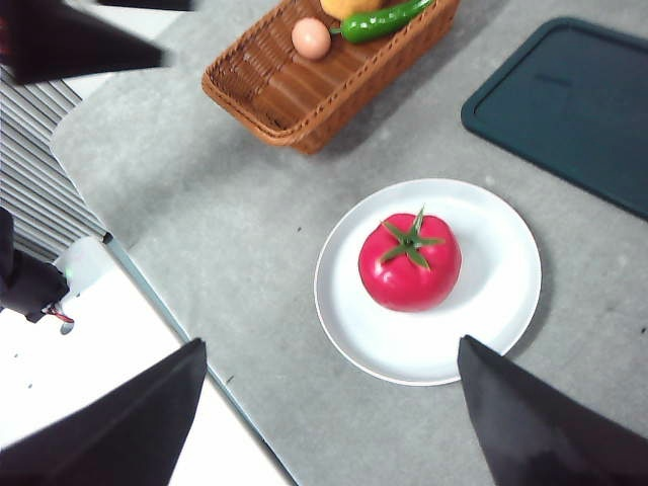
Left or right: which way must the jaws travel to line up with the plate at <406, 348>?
right
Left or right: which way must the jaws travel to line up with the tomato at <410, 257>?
right
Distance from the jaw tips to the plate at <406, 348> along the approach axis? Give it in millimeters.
~209 millimeters
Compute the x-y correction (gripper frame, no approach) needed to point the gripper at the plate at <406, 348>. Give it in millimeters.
right: 60 millimeters / down: 143 millimeters
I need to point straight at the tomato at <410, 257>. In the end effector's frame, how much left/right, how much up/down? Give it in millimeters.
right: 59 millimeters / down: 64 millimeters
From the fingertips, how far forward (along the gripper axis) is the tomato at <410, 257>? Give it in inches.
~8 inches
